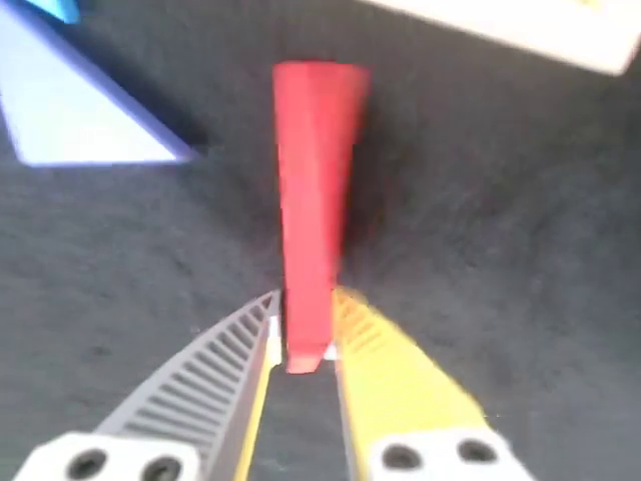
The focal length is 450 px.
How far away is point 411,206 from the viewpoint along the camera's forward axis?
0.428 ft

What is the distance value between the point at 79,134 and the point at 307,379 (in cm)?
10.6

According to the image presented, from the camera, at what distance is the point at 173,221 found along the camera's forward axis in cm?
14.3

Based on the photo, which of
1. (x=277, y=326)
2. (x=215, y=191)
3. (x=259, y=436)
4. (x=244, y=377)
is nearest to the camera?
(x=244, y=377)

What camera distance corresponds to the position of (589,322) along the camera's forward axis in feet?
0.45

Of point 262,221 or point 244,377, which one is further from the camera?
point 262,221

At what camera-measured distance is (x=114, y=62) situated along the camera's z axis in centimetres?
12.5

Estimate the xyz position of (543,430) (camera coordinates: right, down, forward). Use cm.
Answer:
(8.0, 6.7, 15.6)

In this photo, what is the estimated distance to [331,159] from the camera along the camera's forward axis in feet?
0.37

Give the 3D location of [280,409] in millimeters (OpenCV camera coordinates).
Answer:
(-11, 64, 168)

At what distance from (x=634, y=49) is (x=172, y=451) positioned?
0.420 ft

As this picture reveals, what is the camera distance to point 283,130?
0.370 ft

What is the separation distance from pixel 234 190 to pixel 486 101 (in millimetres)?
73

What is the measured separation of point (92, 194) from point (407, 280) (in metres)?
0.10

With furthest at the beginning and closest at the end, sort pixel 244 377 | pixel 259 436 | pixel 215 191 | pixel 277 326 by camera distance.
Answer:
pixel 259 436 → pixel 215 191 → pixel 277 326 → pixel 244 377

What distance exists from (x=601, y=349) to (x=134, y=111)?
154mm

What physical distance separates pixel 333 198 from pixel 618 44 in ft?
0.24

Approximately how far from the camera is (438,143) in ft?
0.40

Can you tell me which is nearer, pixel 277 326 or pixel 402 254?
pixel 277 326

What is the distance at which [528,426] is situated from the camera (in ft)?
0.51

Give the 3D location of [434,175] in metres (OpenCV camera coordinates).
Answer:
(0.034, -0.016, 0.126)

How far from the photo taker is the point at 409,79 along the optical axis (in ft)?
0.38

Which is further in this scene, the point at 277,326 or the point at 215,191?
the point at 215,191
